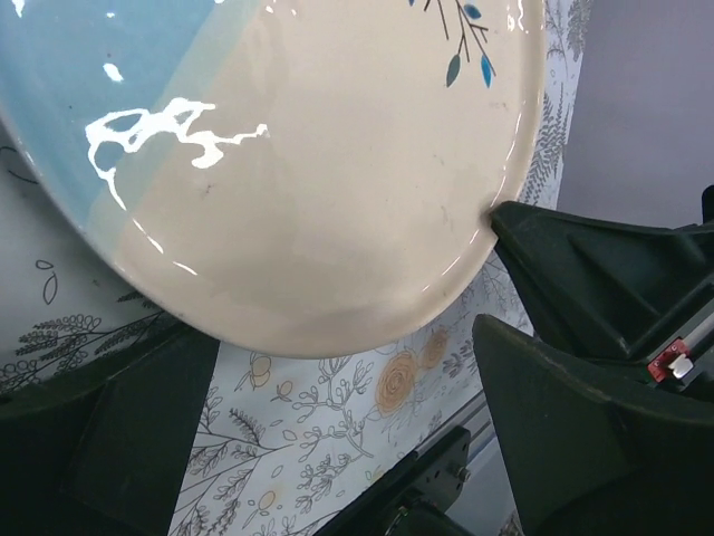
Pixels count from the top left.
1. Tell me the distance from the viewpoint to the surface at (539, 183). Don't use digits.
Fourteen inches
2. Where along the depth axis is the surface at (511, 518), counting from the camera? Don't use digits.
Twenty-one inches
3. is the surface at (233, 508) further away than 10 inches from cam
No
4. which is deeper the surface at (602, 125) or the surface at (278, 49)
The surface at (602, 125)
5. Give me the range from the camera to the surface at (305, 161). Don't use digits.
Six inches
